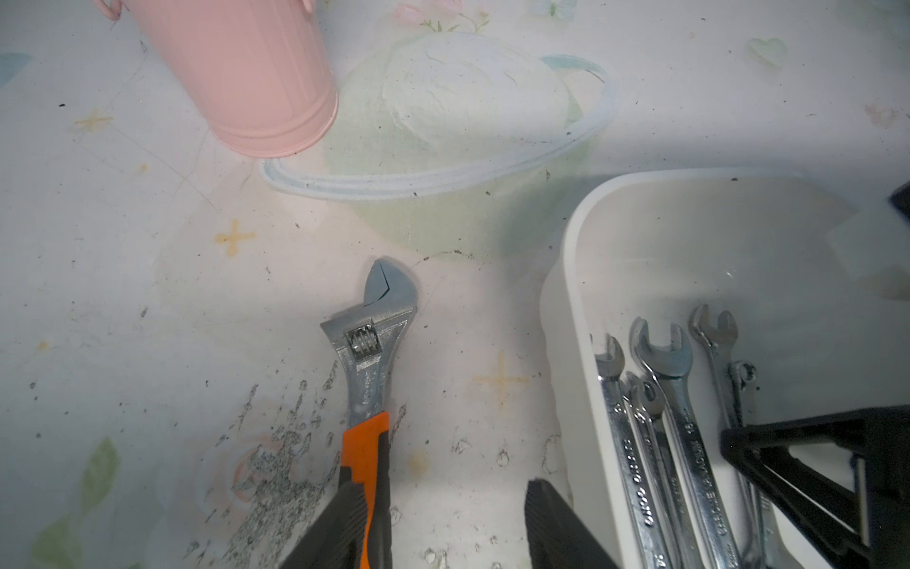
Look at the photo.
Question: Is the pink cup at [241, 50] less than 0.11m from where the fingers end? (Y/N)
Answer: N

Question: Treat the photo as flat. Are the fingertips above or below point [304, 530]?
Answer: above

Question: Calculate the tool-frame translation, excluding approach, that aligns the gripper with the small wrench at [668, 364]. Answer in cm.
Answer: right by 13.7cm, then down by 3.0cm

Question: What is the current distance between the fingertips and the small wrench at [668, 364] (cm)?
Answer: about 16.9cm

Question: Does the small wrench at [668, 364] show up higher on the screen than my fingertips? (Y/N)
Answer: Y

